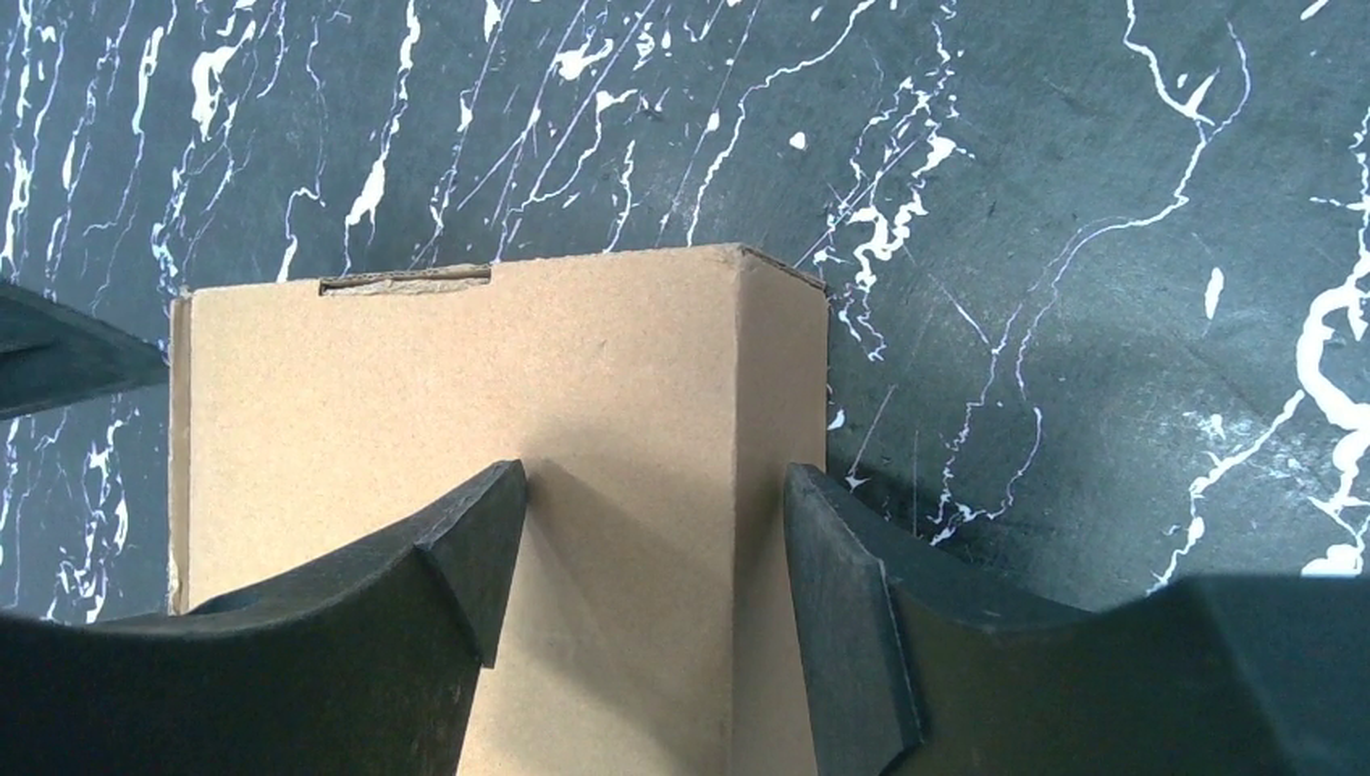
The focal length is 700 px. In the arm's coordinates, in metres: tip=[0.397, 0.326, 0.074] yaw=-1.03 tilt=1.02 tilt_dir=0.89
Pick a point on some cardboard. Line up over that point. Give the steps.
Cardboard: at (621, 367)
Going straight down, the gripper lands at: (649, 478)
Error right in the image ~ 0.000 m
Error up in the image ~ 0.022 m
Image right, in the arm's axes = (cos(yaw), sin(yaw)) = (cos(-1.03), sin(-1.03)) = (0.515, -0.857)
Image up, in the arm's axes = (-sin(yaw), cos(yaw)) = (0.857, 0.515)
Move = error right * image right + error up * image up = 0.000 * (0.515, -0.857) + 0.022 * (0.857, 0.515) = (0.019, 0.011) m
Target = tip + move = (0.397, 0.326) + (0.019, 0.011) = (0.416, 0.337) m
Length of the move = sqrt(0.019**2 + 0.011**2) = 0.022 m
Lined up before the move (within 0.02 m)? 0.022 >= 0.02, so no
